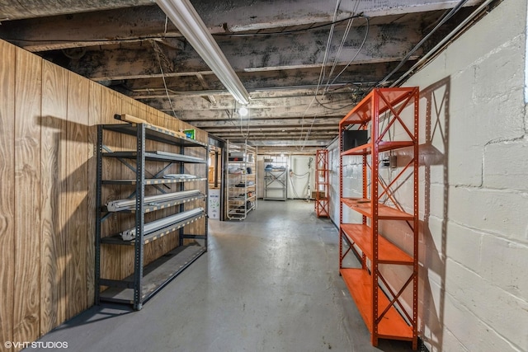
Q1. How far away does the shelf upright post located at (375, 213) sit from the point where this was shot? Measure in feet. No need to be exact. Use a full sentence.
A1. The distance between the lens and the shelf upright post located at (375, 213) is 6ft.

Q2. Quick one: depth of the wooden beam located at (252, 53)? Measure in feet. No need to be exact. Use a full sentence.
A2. The distance between the camera and the wooden beam located at (252, 53) comes out to 6ft.

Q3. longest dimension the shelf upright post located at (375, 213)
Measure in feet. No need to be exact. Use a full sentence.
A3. The estimated length of the shelf upright post located at (375, 213) is 6ft.

